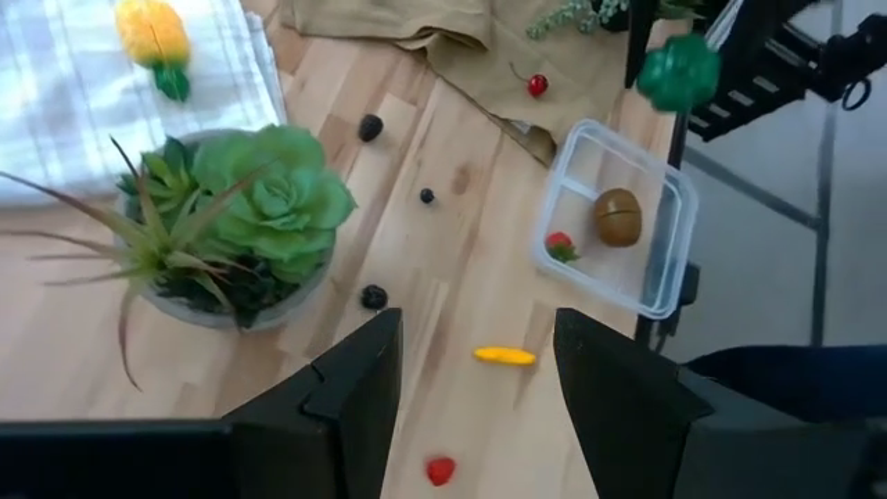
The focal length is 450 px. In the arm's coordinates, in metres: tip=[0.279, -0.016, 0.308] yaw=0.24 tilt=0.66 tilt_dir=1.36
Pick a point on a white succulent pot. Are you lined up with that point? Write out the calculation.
White succulent pot: pixel (279, 313)
Spot straight below the gripper: (346, 353)
Gap right in the picture ≈ -0.056 m
Gap up in the picture ≈ 0.023 m
Picture right, in the arm's axes = (cos(yaw), sin(yaw)) = (cos(0.24), sin(0.24)) = (0.971, 0.238)
Picture up, in the arm's axes = (-sin(yaw), cos(yaw)) = (-0.238, 0.971)
Move = gap right × picture right + gap up × picture up = -0.056 × (0.971, 0.238) + 0.023 × (-0.238, 0.971) = (-0.060, 0.009) m
Goal = tip + move = (0.279, -0.016) + (-0.060, 0.009) = (0.219, -0.007) m
Distance to move = √((-0.060)² + 0.009²) = 0.061 m
Lined up (within 0.02 m)? 0.061 ≥ 0.02, so no
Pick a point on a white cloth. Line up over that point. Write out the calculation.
White cloth: pixel (78, 96)
Spot straight below the gripper: (346, 353)
Gap right in the picture ≈ -0.229 m
Gap up in the picture ≈ 0.202 m
Picture right, in the arm's axes = (cos(yaw), sin(yaw)) = (cos(0.24), sin(0.24)) = (0.971, 0.238)
Picture up, in the arm's axes = (-sin(yaw), cos(yaw)) = (-0.238, 0.971)
Move = gap right × picture right + gap up × picture up = -0.229 × (0.971, 0.238) + 0.202 × (-0.238, 0.971) = (-0.270, 0.142) m
Goal = tip + move = (0.279, -0.016) + (-0.270, 0.142) = (0.009, 0.126) m
Distance to move = √((-0.270)² + 0.142²) = 0.305 m
Lined up before the move (within 0.02 m)? 0.305 ≥ 0.02, so no
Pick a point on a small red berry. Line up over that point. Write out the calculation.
Small red berry: pixel (441, 465)
Spot straight below the gripper: (346, 353)
Gap right in the picture ≈ 0.089 m
Gap up in the picture ≈ -0.099 m
Picture right, in the arm's axes = (cos(yaw), sin(yaw)) = (cos(0.24), sin(0.24)) = (0.971, 0.238)
Picture up, in the arm's axes = (-sin(yaw), cos(yaw)) = (-0.238, 0.971)
Move = gap right × picture right + gap up × picture up = 0.089 × (0.971, 0.238) + (-0.099) × (-0.238, 0.971) = (0.110, -0.075) m
Goal = tip + move = (0.279, -0.016) + (0.110, -0.075) = (0.389, -0.091) m
Distance to move = √(0.110² + (-0.075)²) = 0.133 m
Lined up before the move (within 0.02 m)? 0.133 ≥ 0.02, so no
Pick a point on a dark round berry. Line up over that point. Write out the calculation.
Dark round berry: pixel (370, 126)
Spot straight below the gripper: (346, 353)
Gap right in the picture ≈ 0.010 m
Gap up in the picture ≈ 0.219 m
Picture right, in the arm's axes = (cos(yaw), sin(yaw)) = (cos(0.24), sin(0.24)) = (0.971, 0.238)
Picture up, in the arm's axes = (-sin(yaw), cos(yaw)) = (-0.238, 0.971)
Move = gap right × picture right + gap up × picture up = 0.010 × (0.971, 0.238) + 0.219 × (-0.238, 0.971) = (-0.042, 0.215) m
Goal = tip + move = (0.279, -0.016) + (-0.042, 0.215) = (0.237, 0.199) m
Distance to move = √((-0.042)² + 0.215²) = 0.219 m
Lined up before the move (within 0.02 m)? 0.219 ≥ 0.02, so no
